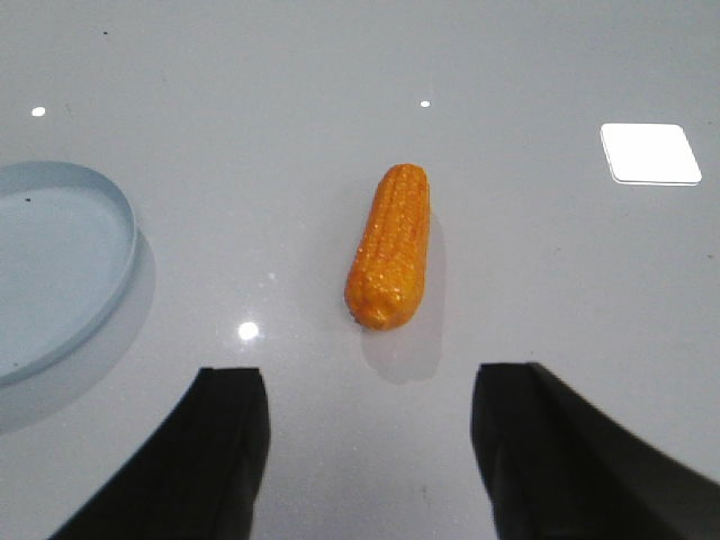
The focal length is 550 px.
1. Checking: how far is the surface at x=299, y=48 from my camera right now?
542 millimetres
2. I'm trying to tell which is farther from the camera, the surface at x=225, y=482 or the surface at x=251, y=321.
the surface at x=251, y=321
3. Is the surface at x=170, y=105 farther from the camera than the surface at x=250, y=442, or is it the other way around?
the surface at x=170, y=105
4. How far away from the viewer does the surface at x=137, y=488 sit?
79 millimetres
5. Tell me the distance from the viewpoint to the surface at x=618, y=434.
85 millimetres
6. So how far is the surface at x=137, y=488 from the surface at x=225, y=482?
12 millimetres
